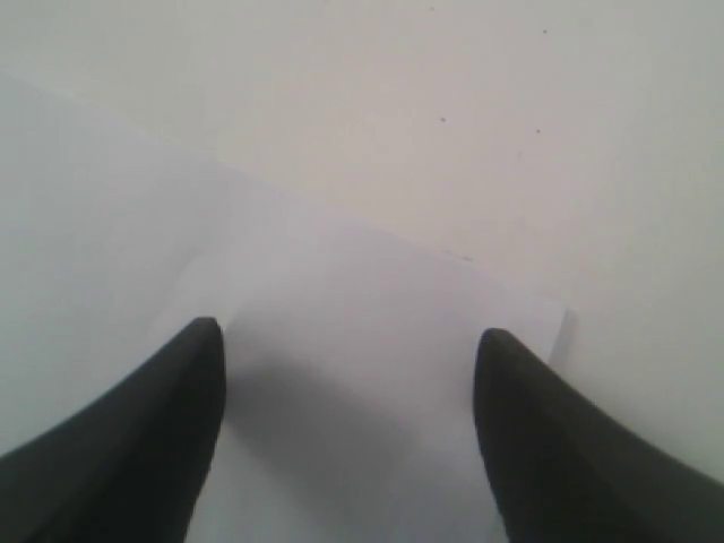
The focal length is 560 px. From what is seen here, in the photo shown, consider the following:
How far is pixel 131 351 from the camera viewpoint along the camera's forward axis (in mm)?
130

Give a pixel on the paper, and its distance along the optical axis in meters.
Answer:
(341, 322), 0.131 meters

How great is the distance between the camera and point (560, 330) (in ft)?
0.43

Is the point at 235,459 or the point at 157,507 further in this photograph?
the point at 235,459

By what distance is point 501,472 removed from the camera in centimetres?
10.4

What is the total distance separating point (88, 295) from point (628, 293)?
12.8cm

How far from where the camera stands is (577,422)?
0.275 ft

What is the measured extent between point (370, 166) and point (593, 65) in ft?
0.20

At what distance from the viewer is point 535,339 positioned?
0.13m

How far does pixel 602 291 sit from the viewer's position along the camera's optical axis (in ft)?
0.44

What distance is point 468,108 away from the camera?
139mm

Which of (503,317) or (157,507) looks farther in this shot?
(503,317)

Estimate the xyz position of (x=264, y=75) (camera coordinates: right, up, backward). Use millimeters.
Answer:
(-24, 43, -139)

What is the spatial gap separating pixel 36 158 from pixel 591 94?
0.14m

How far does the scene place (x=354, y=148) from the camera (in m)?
0.14

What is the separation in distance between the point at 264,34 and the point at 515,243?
0.266ft

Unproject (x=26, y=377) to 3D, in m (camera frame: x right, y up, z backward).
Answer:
(-0.076, -0.029, -0.129)
